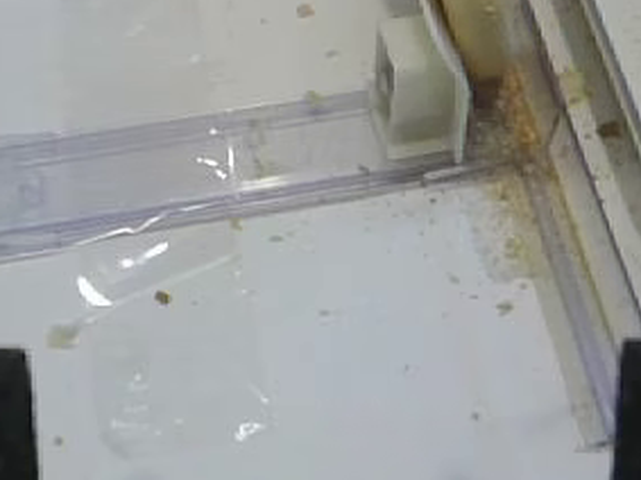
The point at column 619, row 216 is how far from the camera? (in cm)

~31.6 centimetres

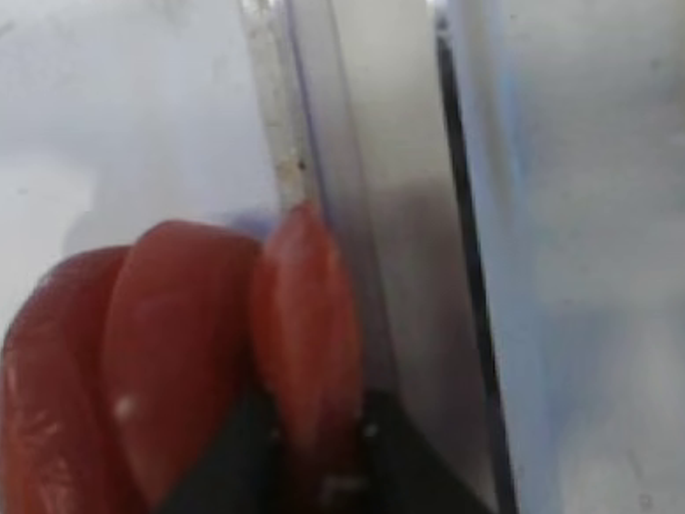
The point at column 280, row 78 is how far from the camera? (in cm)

~16.1 centimetres

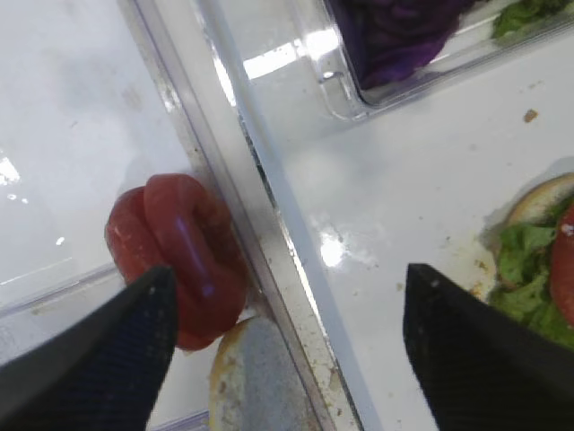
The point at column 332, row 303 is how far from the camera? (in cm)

~24.7 centimetres

